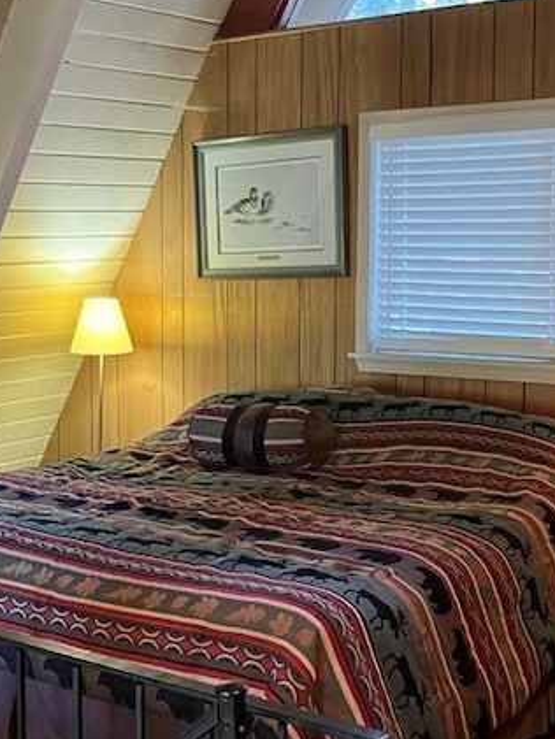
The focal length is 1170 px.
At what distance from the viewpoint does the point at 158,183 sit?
15.1ft

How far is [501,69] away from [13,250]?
5.87ft

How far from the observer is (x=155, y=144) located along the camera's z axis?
4.48 meters

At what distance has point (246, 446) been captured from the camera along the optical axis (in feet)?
11.5

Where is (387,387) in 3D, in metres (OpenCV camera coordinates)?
(0.38, 0.06, 4.08)

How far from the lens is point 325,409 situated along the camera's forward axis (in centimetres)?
382

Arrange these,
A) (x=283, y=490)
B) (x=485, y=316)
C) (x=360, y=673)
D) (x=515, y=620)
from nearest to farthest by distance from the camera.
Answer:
1. (x=360, y=673)
2. (x=515, y=620)
3. (x=283, y=490)
4. (x=485, y=316)

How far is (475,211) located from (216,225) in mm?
1054

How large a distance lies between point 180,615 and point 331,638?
1.04ft

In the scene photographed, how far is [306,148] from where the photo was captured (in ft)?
13.7

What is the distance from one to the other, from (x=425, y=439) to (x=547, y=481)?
461mm

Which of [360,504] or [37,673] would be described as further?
[360,504]

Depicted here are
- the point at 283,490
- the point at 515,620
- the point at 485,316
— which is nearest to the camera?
the point at 515,620

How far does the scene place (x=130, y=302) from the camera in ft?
15.6

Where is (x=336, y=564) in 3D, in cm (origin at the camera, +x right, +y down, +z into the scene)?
(13, 42, 250)

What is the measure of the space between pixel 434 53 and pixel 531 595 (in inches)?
74.7

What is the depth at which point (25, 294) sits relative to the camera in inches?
172

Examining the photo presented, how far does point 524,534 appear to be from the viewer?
2916 millimetres

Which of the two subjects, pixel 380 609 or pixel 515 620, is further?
pixel 515 620

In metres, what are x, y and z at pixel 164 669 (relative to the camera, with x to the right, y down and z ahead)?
(-0.22, 0.58, 2.23)

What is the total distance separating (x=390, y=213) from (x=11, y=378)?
1.65m

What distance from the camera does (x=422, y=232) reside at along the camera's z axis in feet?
13.1

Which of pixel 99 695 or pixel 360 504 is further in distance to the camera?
pixel 360 504
